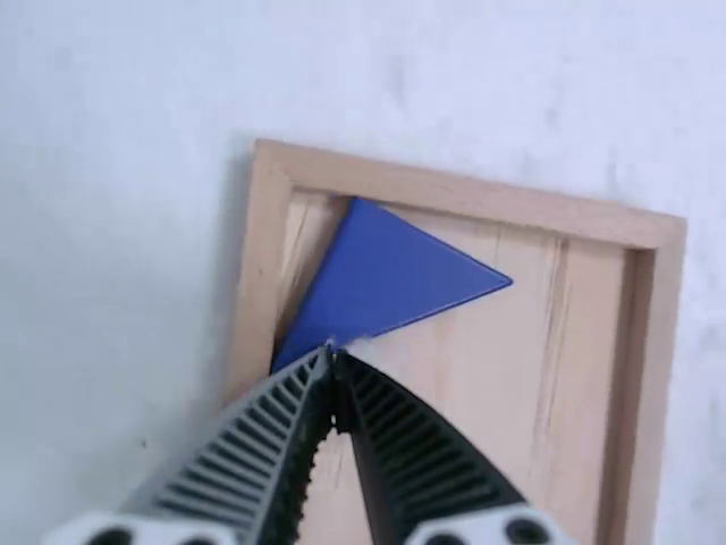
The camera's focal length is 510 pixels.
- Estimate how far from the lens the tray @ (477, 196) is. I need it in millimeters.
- 138 millimeters.
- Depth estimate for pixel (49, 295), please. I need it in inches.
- 4.8 inches.
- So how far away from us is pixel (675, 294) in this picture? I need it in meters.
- 0.151 meters.
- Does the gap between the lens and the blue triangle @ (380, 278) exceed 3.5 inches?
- Yep.
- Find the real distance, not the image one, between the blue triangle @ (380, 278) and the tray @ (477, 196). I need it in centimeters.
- 3.5 centimeters.
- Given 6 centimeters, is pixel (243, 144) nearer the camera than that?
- Nope.
